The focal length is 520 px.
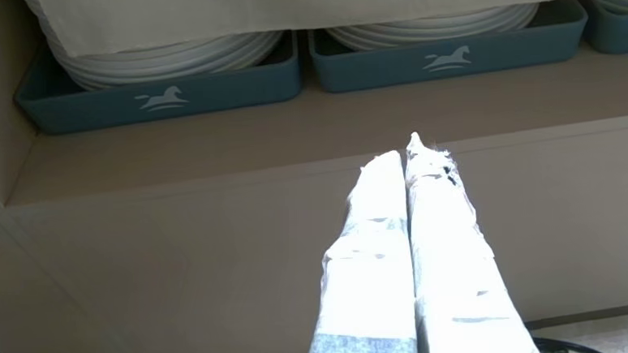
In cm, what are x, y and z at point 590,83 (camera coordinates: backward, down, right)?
(-45.3, -8.5, 25.3)

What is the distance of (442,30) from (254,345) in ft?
1.406

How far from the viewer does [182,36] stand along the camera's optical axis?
1.476 feet

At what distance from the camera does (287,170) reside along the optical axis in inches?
17.35

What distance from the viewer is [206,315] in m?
0.585

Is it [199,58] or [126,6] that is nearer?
[126,6]

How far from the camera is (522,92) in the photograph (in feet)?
1.502

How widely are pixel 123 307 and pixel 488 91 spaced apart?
433 millimetres

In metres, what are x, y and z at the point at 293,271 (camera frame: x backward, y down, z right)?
(-0.541, 0.099, -0.020)

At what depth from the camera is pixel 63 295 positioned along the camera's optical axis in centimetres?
53.9

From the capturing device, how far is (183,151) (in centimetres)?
47.0

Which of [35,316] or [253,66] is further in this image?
[35,316]

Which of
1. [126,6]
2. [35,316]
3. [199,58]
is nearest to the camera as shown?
[126,6]

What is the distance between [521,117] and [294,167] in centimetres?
20.1

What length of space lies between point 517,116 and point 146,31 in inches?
12.61

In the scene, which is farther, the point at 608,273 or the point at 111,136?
the point at 608,273

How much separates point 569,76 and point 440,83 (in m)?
0.120

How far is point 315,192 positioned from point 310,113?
7.5 cm

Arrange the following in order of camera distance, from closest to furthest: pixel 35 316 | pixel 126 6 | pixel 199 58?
pixel 126 6 < pixel 199 58 < pixel 35 316

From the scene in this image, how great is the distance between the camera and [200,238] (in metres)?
0.492

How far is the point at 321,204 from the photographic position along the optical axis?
0.471 m

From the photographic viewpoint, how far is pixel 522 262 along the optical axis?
1.847 feet

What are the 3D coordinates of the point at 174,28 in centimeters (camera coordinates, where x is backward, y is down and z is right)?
(-44.4, -12.1, -11.4)
